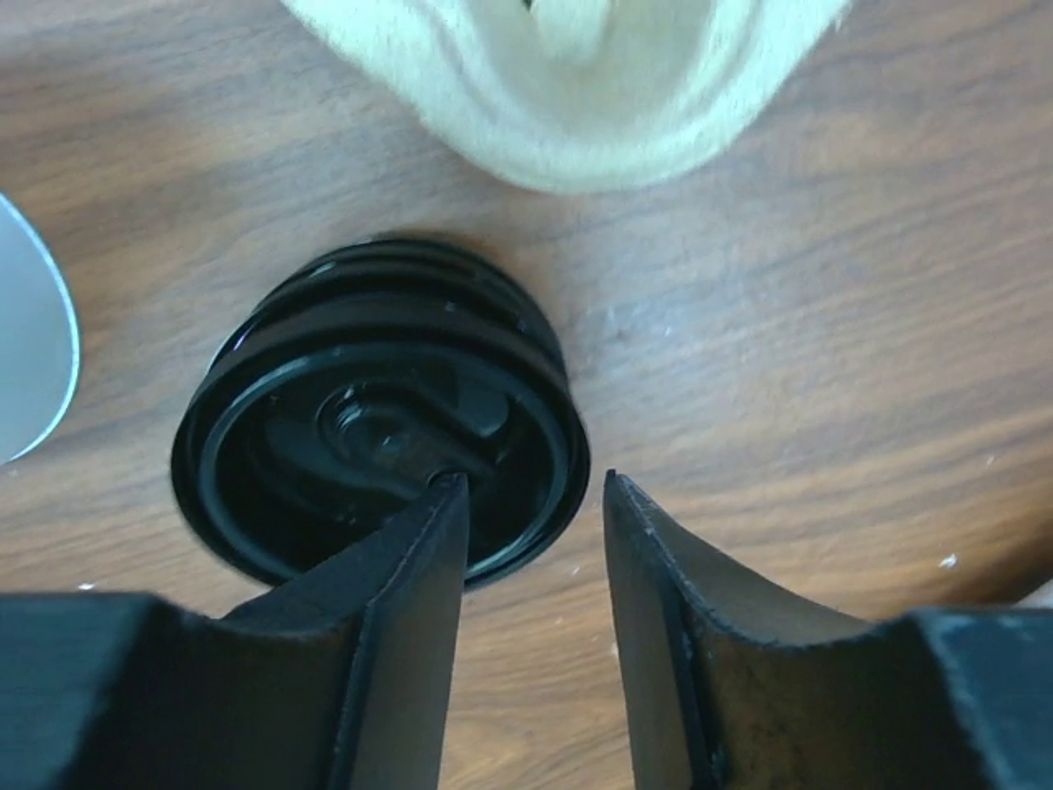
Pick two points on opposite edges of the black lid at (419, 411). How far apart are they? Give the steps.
Real size ≈ 7.6 cm
Edge pixels: (188, 410), (577, 413)
Size in pixels = sqrt((577 - 188)^2 + (413 - 410)^2) = 389 px
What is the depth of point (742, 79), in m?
0.11
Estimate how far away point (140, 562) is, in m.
0.22
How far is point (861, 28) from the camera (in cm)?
17.0
